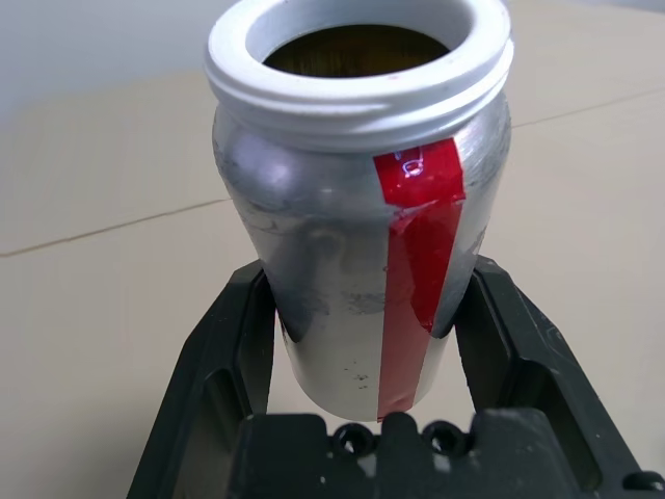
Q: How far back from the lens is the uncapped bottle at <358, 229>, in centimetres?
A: Approximately 6.4 centimetres.
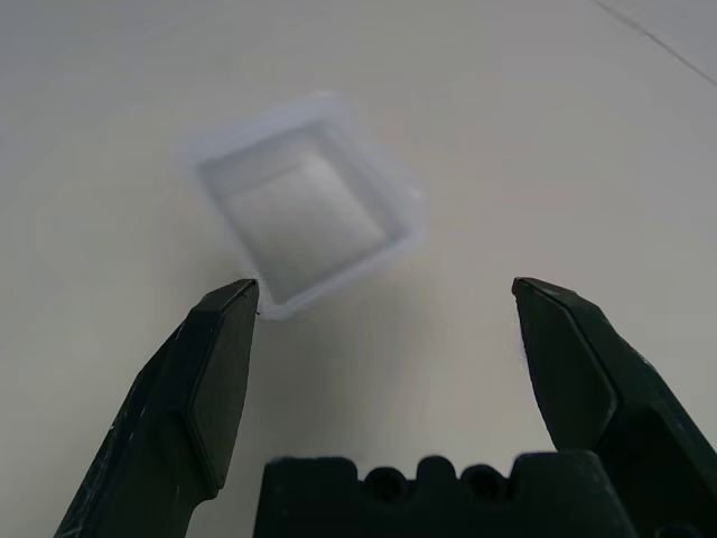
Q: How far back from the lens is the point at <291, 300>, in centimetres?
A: Approximately 24.9 centimetres.
